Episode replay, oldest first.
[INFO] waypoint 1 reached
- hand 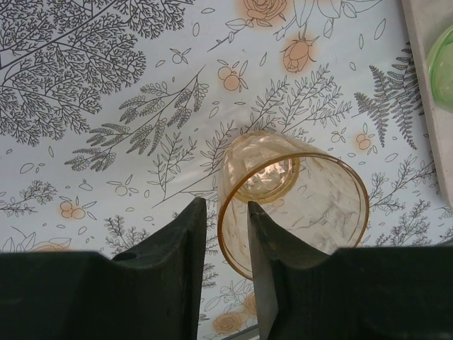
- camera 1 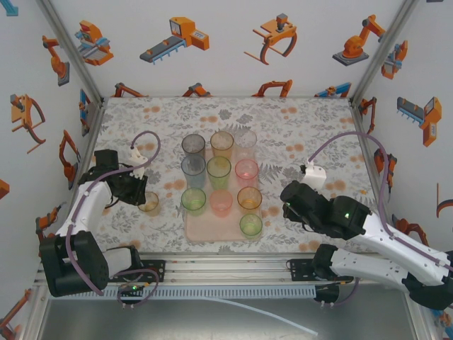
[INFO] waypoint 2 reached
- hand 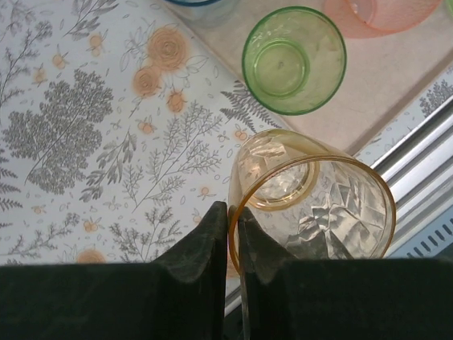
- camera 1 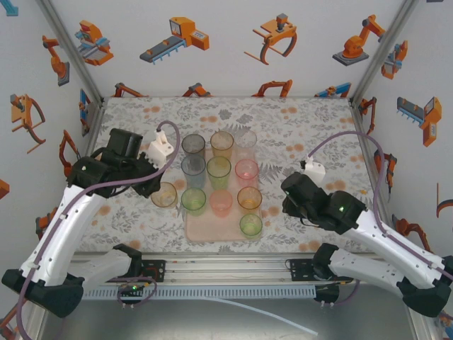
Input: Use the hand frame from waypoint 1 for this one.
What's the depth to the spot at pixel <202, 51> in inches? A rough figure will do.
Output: 7 in.
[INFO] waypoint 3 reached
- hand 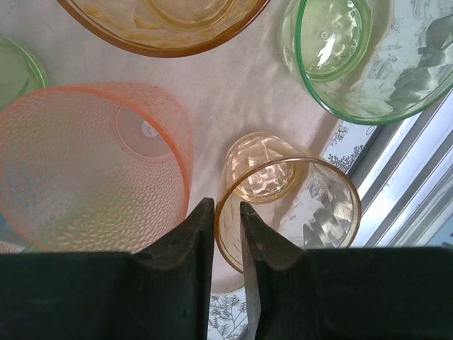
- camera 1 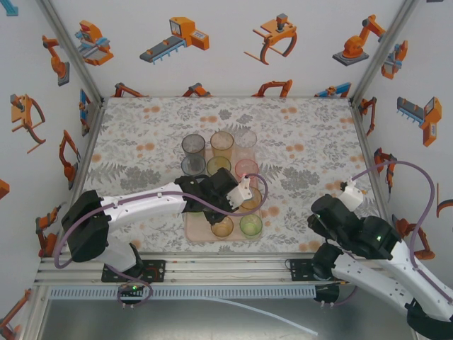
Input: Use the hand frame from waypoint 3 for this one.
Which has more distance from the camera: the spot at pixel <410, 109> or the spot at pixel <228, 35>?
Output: The spot at pixel <410, 109>.
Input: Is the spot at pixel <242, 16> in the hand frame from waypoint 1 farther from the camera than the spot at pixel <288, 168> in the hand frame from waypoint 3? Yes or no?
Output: No.
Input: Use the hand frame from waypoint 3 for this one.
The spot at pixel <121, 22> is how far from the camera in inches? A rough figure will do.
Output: 4 in.
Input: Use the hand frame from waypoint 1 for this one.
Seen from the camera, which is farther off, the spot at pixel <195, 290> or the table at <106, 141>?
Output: The table at <106, 141>.
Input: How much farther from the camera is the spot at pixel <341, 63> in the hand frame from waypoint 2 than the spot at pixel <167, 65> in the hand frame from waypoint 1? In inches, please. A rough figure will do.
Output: 3 in.
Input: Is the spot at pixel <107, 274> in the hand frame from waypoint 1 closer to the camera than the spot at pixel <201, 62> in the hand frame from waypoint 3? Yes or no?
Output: Yes.
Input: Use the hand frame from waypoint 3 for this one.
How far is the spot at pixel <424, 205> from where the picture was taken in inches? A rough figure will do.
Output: 9 in.
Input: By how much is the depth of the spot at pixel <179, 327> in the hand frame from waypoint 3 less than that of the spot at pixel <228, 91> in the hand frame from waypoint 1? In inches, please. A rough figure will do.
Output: 5 in.
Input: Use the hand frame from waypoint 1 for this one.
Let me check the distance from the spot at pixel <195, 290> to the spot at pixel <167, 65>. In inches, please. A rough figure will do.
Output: 5 in.
